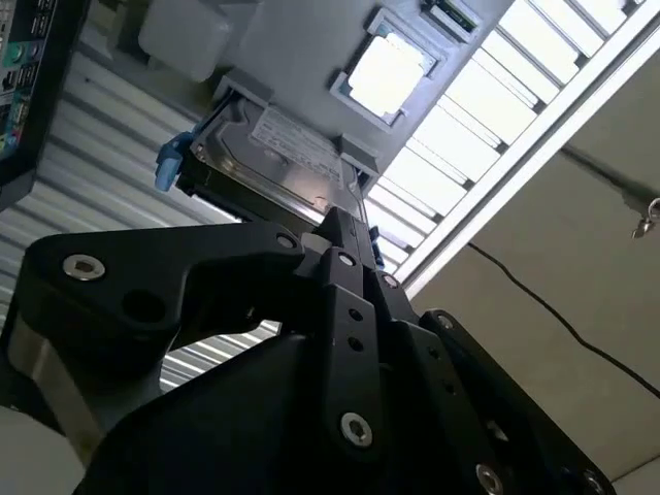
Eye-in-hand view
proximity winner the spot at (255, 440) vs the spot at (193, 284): spot at (255, 440)
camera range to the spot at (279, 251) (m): 0.104
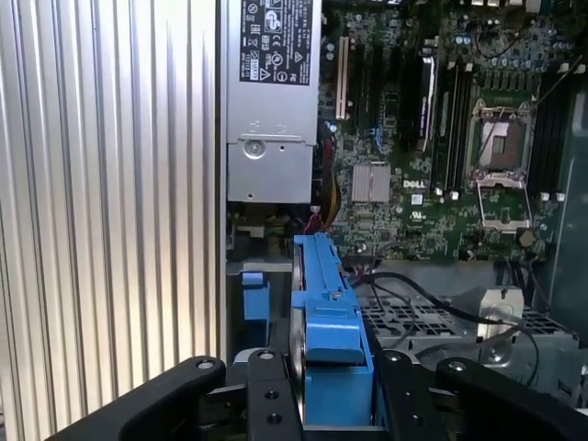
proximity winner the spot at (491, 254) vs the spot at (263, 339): spot at (263, 339)
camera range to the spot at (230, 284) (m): 0.293
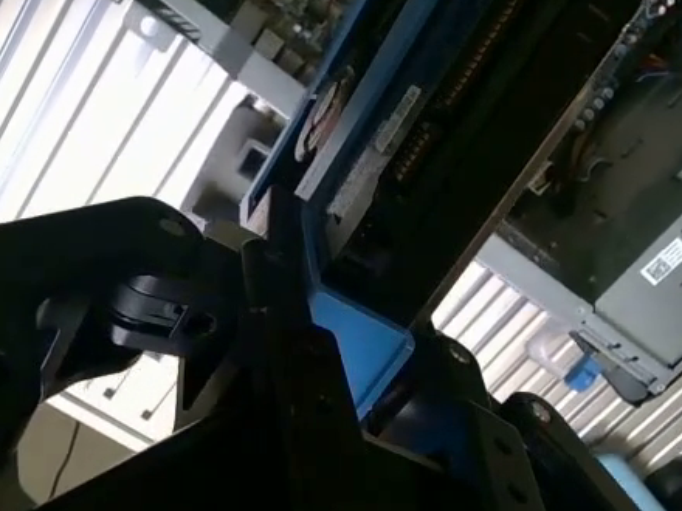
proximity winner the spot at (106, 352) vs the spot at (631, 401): spot at (106, 352)
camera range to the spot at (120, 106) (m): 0.450
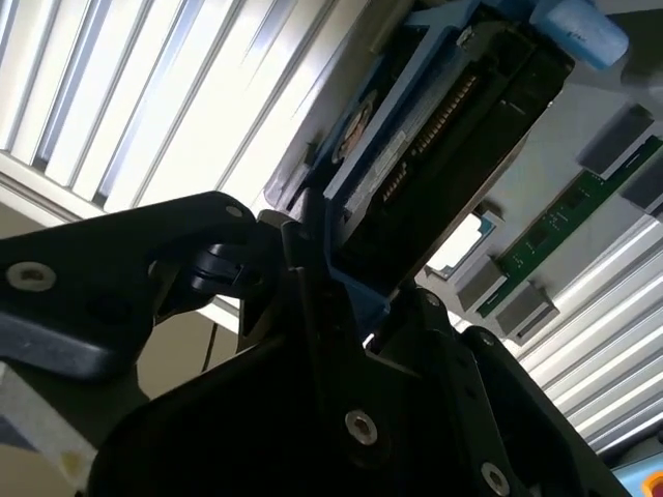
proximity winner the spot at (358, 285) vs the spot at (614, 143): spot at (358, 285)
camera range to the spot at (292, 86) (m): 0.231
